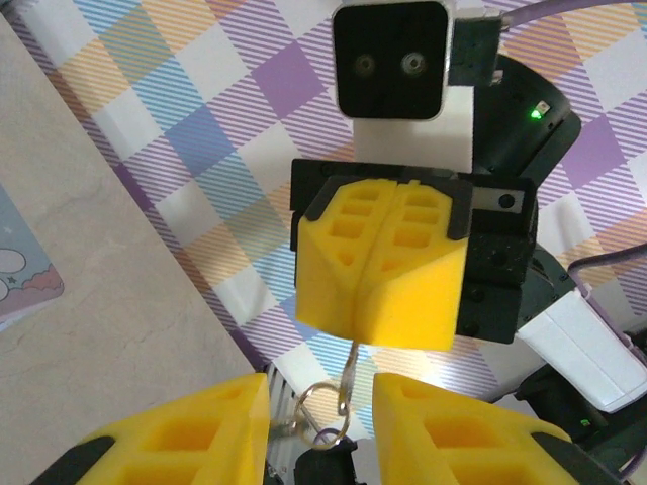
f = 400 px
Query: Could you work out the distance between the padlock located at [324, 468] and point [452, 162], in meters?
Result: My estimate is 0.364 m.
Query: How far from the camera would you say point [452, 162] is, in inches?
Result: It's roughly 6.7 in from the lens.
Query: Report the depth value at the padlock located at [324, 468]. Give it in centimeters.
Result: The padlock located at [324, 468] sits about 41.0 cm away.
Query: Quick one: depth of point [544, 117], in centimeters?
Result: Looks like 21.4 cm.
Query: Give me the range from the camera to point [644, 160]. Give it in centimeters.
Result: About 63.2 cm.
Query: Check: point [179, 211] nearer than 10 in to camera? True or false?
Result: false
